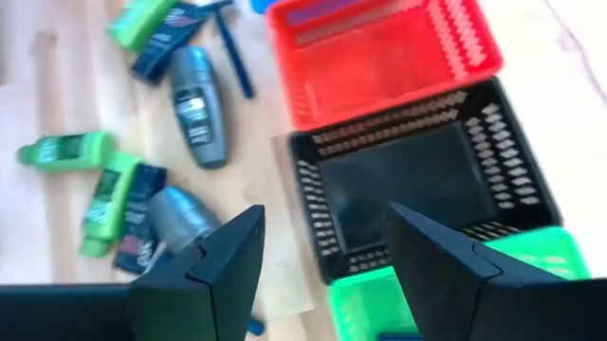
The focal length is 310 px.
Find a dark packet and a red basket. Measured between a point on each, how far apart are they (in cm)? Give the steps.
Dark packet: pixel (139, 236), depth ~ 28.0 cm
Red basket: pixel (374, 53), depth ~ 28.8 cm
Gap across the image ~ 27.3 cm
Depth gap = 28.8 - 28.0 = 0.8 cm
Straight-line distance = sqrt(gap across the image**2 + depth gap**2) = sqrt(27.3**2 + 0.8**2) = 27.3 cm
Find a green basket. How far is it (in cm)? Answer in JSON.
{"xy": [367, 302], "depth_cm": 24.7}
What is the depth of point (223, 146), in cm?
28.4
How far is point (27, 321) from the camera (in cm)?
3.5
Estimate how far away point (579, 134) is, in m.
0.241
